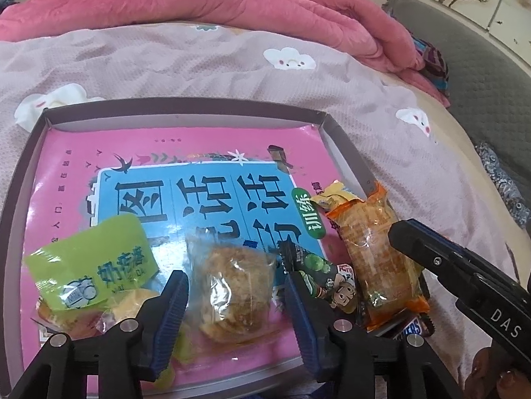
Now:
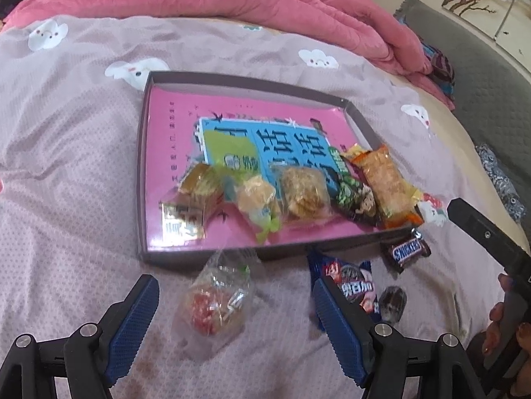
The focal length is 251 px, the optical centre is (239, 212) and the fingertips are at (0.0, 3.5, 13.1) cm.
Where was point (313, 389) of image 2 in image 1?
out of view
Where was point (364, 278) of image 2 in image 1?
out of view
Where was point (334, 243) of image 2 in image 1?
[275, 380]
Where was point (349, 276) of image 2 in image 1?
out of view
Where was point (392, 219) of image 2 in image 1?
[382, 310]
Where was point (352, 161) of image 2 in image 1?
[328, 214]
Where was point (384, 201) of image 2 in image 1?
[371, 284]
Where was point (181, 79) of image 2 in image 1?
[84, 114]
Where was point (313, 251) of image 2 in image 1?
[243, 394]
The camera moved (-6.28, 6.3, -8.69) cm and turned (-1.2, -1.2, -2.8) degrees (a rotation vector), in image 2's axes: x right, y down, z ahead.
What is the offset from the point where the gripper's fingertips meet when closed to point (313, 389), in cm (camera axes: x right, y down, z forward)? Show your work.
In image 1: out of view, so can't triangulate
Depth by eye ≈ 14.8 cm
Right of the camera ≈ 5.6 cm
Down from the camera ≈ 13.3 cm
Offset = (right, down, depth) − fingertips = (5.6, 13.3, 14.8) − (0.0, 3.5, 13.1) = (5.6, 9.8, 1.7) cm
Would closing now pinch that exact spot? no
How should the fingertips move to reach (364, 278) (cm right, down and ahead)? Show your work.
In image 1: out of view, so can't triangulate
Depth by eye ≈ 18.8 cm
Right of the camera ≈ 10.6 cm
Down from the camera ≈ 5.6 cm
Offset = (right, down, depth) − fingertips = (10.6, 5.6, 18.8) − (0.0, 3.5, 13.1) = (10.6, 2.1, 5.7) cm
Would closing now pinch that exact spot? no
